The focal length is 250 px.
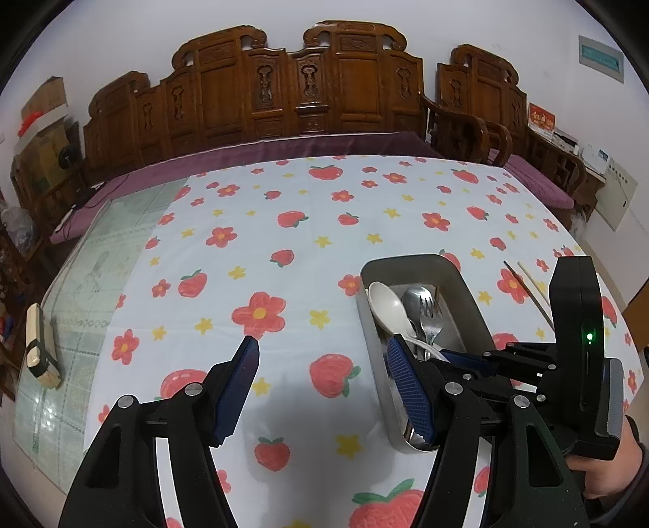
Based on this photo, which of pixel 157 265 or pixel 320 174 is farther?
pixel 320 174

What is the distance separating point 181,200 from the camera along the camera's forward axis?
1.671ft

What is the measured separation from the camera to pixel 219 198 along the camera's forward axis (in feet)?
1.618

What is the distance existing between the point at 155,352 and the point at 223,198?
358 mm

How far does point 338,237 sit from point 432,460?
0.332m

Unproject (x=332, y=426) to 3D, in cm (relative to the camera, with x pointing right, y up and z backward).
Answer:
(0.8, -14.6, -21.2)

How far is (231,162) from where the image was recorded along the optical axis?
91.3 centimetres

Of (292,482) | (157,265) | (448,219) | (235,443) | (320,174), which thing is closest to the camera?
(292,482)

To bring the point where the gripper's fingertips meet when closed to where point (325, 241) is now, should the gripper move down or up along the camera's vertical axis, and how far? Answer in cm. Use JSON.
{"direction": "up", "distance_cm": 8.9}

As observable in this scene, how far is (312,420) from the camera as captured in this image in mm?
216

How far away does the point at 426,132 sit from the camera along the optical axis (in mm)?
1076

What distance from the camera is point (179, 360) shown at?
10.05 inches

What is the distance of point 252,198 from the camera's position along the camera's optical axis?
484 mm

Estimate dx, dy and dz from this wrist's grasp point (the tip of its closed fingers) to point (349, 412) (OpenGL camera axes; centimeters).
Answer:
(2.5, -10.0, -9.0)

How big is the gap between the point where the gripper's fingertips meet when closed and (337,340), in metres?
0.151

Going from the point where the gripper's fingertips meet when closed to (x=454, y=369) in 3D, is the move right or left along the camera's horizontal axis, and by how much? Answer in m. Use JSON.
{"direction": "right", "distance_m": 0.104}

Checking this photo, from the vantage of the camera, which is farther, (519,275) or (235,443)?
(519,275)

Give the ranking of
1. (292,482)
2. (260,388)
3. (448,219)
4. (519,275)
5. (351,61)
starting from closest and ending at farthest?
1. (292,482)
2. (260,388)
3. (519,275)
4. (448,219)
5. (351,61)

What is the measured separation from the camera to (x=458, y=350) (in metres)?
0.256

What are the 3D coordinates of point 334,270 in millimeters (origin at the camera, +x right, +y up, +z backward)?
(15, 8, -345)

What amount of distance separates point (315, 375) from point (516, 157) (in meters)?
1.655

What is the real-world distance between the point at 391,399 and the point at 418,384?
0.125 m

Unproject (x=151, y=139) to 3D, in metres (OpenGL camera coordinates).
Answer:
(-0.970, 0.772, -0.997)

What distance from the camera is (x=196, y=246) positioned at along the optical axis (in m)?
0.392

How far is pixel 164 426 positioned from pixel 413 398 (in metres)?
0.094

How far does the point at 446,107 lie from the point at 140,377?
1.609 meters

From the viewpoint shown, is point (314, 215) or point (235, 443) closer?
point (235, 443)
